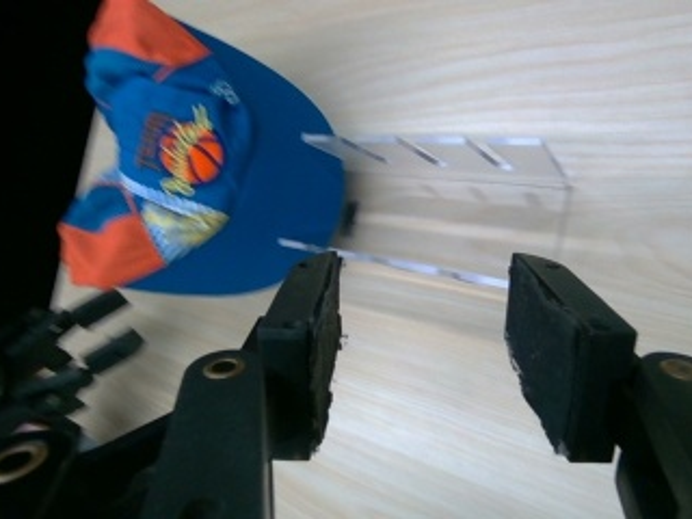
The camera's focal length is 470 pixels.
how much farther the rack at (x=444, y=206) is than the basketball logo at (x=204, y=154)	43 millimetres
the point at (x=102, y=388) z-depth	493 millimetres
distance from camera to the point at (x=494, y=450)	257 millimetres
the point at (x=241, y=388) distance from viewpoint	67 millimetres
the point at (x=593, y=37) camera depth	253 millimetres
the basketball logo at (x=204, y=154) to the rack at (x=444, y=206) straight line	144 millimetres
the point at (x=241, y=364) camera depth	73 millimetres
